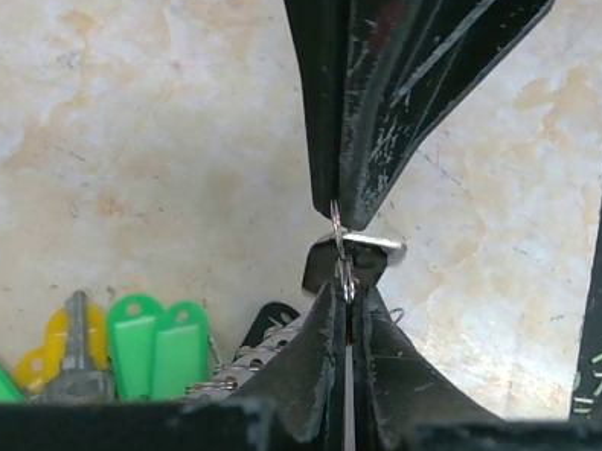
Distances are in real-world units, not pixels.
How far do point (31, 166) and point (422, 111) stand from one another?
0.194 meters

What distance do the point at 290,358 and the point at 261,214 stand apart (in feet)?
0.548

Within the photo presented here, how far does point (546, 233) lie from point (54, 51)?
0.832 ft

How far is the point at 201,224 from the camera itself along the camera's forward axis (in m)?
0.260

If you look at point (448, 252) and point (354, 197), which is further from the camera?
point (448, 252)

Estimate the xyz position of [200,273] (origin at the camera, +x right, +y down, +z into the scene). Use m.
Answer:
(-0.041, 0.020, 0.249)

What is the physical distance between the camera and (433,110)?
14.9 centimetres

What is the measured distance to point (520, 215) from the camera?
0.264 metres

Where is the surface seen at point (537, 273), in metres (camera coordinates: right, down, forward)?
(0.102, 0.021, 0.251)

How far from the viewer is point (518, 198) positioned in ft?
0.880

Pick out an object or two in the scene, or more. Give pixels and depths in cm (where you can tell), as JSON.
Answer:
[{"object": "thin wire ring", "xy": [348, 285]}, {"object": "mottled bench", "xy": [83, 87], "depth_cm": 29.4}]

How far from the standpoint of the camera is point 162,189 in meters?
0.268

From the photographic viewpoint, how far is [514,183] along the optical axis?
0.272 meters

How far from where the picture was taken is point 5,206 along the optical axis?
26.3 cm

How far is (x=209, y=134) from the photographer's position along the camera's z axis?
0.926ft

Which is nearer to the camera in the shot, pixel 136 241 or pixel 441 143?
pixel 136 241

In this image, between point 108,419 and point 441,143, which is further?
point 441,143

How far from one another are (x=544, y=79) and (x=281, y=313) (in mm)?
187
